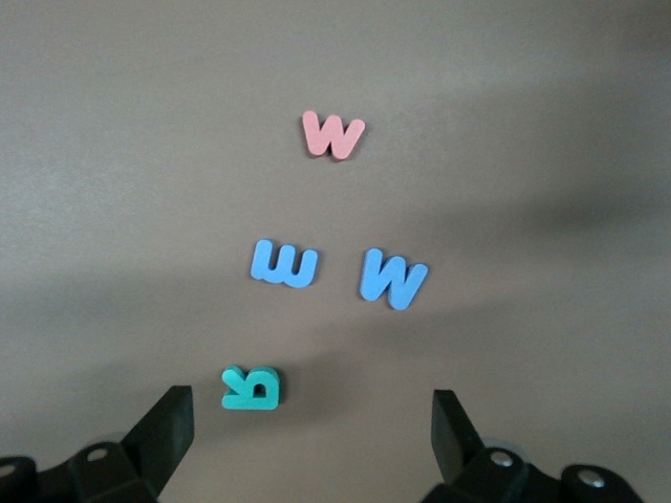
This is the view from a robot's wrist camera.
breadth of the teal letter: 1.3 inches.
